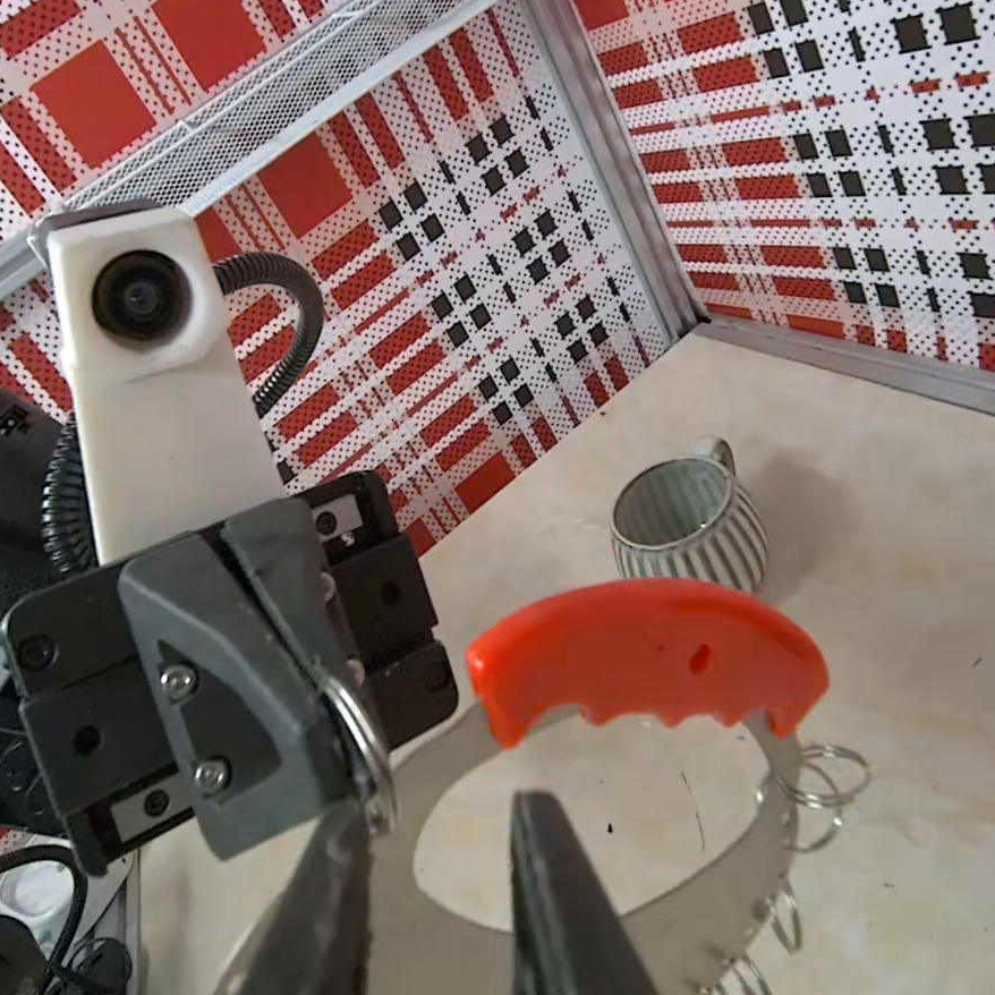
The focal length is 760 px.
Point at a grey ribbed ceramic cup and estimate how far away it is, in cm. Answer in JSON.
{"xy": [714, 547], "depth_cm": 48.7}
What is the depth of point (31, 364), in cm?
66.5
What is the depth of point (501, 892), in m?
0.46
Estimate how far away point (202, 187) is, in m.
0.64
